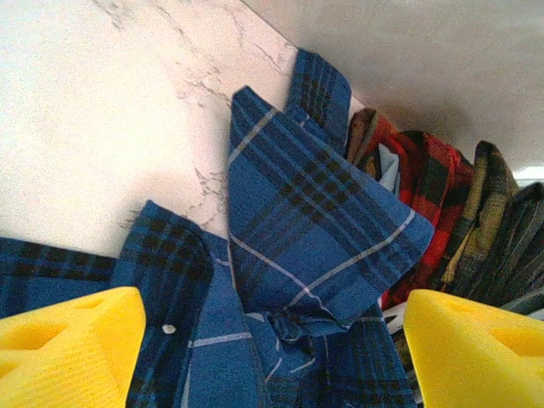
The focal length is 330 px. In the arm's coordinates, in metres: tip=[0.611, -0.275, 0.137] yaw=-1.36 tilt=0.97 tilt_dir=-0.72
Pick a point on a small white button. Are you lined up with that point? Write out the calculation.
Small white button: pixel (168, 329)
Spot straight below the gripper: (105, 257)
Gap right in the image ≈ 0.032 m
Gap up in the image ≈ -0.045 m
Image right, in the arm's axes = (cos(yaw), sin(yaw)) = (cos(-1.36), sin(-1.36)) = (0.209, -0.978)
Image up, in the arm's axes = (-sin(yaw), cos(yaw)) = (0.978, 0.209)
Move = gap right * image right + gap up * image up = 0.032 * (0.209, -0.978) + (-0.045) * (0.978, 0.209) = (-0.037, -0.041) m
Goal = tip + move = (0.611, -0.275) + (-0.037, -0.041) = (0.574, -0.316) m
Distance to move = sqrt((-0.037)^2 + (-0.041)^2) = 0.055 m
Lined up (within 0.02 m)? 0.055 >= 0.02, so no
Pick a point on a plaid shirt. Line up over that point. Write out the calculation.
Plaid shirt: pixel (270, 308)
Spot straight below the gripper: (105, 257)
Gap right in the image ≈ 0.108 m
Gap up in the image ≈ -0.047 m
Image right, in the arm's axes = (cos(yaw), sin(yaw)) = (cos(-1.36), sin(-1.36)) = (0.209, -0.978)
Image up, in the arm's axes = (-sin(yaw), cos(yaw)) = (0.978, 0.209)
Move = gap right * image right + gap up * image up = 0.108 * (0.209, -0.978) + (-0.047) * (0.978, 0.209) = (-0.023, -0.115) m
Goal = tip + move = (0.611, -0.275) + (-0.023, -0.115) = (0.588, -0.390) m
Distance to move = sqrt((-0.023)^2 + (-0.115)^2) = 0.117 m
Already lined up (within 0.02 m)? 0.117 >= 0.02, so no
